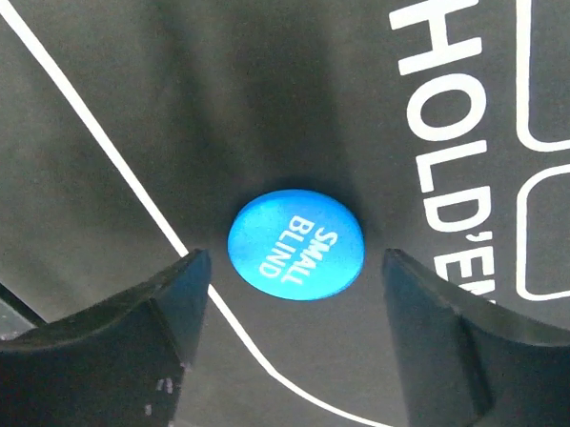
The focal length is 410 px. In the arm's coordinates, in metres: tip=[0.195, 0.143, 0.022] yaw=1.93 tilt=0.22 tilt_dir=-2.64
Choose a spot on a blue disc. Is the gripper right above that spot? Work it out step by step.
Blue disc: at (295, 242)
Spot straight below the gripper: (296, 251)
Error right in the picture ≈ 0.000 m
Error up in the picture ≈ 0.004 m
Picture right, in the arm's axes = (cos(yaw), sin(yaw)) = (cos(1.93), sin(1.93)) = (-0.352, 0.936)
Picture up, in the arm's axes = (-sin(yaw), cos(yaw)) = (-0.936, -0.352)
Move = error right · picture right + error up · picture up = 0.000 · (-0.352, 0.936) + 0.004 · (-0.936, -0.352) = (-0.004, -0.001) m
New position = tip + move = (0.195, 0.143) + (-0.004, -0.001) = (0.191, 0.142) m
Length of the move = √((-0.004)² + (-0.001)²) = 0.004 m
Lined up (within 0.02 m)? 0.004 < 0.02, so yes
